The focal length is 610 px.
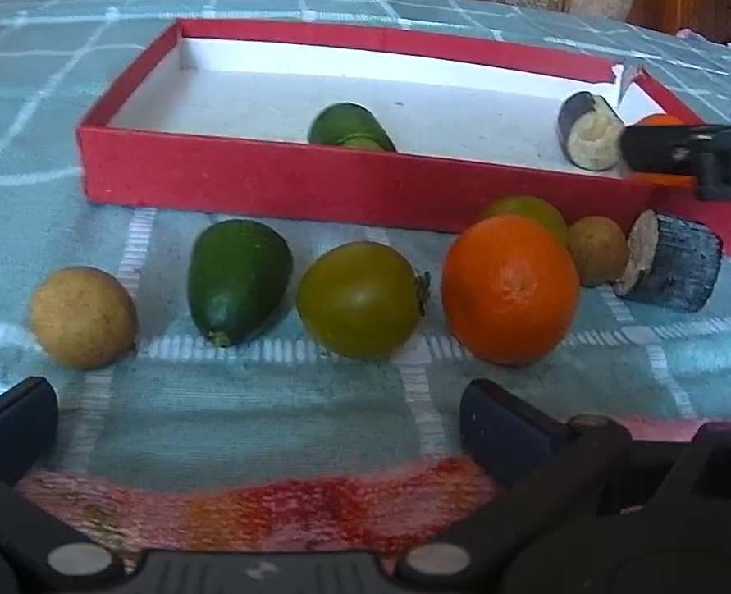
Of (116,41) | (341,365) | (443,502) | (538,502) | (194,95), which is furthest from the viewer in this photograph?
(116,41)

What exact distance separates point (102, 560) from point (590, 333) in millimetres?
184

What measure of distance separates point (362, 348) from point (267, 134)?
0.16 meters

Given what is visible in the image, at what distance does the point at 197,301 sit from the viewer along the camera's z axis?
0.559 ft

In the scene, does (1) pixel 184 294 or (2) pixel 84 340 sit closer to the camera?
(2) pixel 84 340

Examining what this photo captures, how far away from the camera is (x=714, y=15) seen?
43.40 inches

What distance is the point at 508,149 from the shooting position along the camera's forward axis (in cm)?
32.1

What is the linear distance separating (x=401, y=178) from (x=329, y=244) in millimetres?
36

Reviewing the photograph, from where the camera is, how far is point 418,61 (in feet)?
1.24

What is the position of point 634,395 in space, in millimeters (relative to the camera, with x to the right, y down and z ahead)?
(88, 33, 184)

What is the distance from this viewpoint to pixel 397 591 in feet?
0.20

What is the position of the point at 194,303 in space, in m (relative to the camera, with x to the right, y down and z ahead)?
(-0.049, 0.002, 0.171)

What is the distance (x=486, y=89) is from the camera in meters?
0.39

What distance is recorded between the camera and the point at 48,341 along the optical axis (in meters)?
0.15

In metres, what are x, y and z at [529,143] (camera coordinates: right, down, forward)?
(0.094, -0.083, 0.329)

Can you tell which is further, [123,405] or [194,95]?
[194,95]

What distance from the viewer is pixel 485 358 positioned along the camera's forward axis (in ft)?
0.59

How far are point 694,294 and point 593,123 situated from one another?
128 millimetres

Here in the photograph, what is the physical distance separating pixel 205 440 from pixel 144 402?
0.02 metres

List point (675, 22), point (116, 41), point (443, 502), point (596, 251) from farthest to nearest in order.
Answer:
point (675, 22) > point (116, 41) > point (596, 251) > point (443, 502)

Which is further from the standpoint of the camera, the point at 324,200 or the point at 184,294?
the point at 324,200

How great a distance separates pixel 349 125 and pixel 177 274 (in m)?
0.09

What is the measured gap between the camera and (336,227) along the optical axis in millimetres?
237
